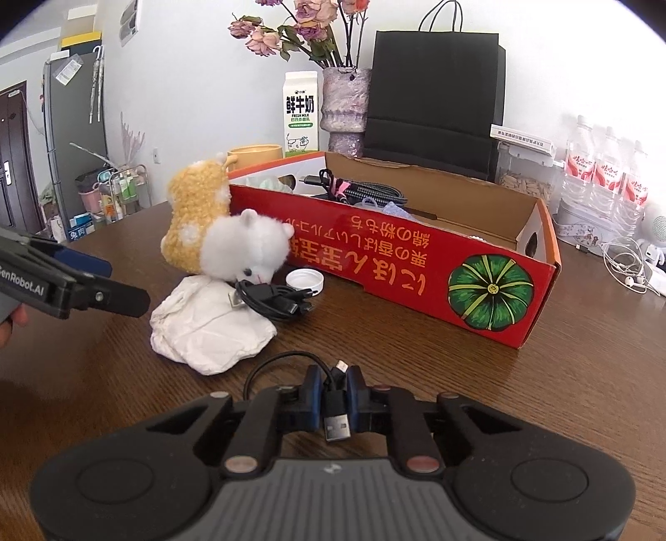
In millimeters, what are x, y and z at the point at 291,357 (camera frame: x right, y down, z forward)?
(-27, 36, 191)

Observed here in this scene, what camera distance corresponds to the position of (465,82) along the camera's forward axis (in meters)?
0.39

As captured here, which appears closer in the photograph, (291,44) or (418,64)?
(418,64)

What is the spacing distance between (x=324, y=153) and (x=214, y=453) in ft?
1.53

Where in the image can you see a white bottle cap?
[305,281]

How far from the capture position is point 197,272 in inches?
9.73

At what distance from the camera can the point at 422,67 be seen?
42.6 cm

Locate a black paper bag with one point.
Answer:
(433, 95)

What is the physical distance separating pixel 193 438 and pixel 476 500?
6.1cm

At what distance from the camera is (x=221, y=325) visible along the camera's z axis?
0.650 ft

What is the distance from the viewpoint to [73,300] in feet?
0.40

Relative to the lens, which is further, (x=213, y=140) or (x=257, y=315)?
(x=213, y=140)

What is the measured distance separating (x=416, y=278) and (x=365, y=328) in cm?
5.0

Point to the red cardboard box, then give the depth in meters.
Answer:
(420, 266), 0.209 meters

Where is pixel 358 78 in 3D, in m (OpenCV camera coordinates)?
(0.048, -0.448, 0.505)

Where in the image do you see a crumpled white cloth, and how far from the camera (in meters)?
(208, 328), 0.195 meters

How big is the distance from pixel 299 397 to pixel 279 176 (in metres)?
0.35

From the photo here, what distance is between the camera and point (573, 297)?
25.9 centimetres

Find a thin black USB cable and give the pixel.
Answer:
(334, 409)

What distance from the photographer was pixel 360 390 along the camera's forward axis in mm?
102

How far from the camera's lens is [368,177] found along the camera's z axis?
431mm
